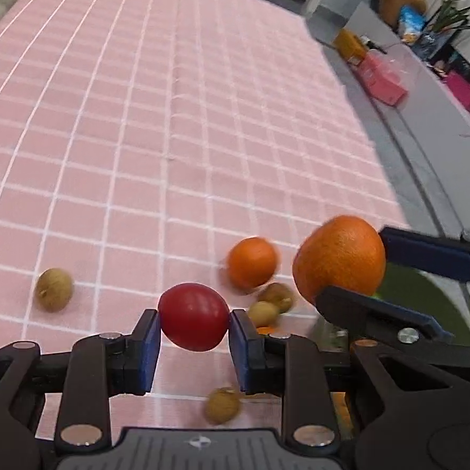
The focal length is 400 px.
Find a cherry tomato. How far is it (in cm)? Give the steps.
Pixel: (192, 313)
Opposite edges: (193, 283), (193, 350)
Size in the image = 350 - 283 = 67 px
True size ≈ 2.6 cm
Distance from the camera = focal length · true size / size in the image = 400 · 2.6 / 67 = 15.5 cm
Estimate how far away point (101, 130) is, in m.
0.385
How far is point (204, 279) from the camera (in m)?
0.323
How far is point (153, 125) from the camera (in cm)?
41.9
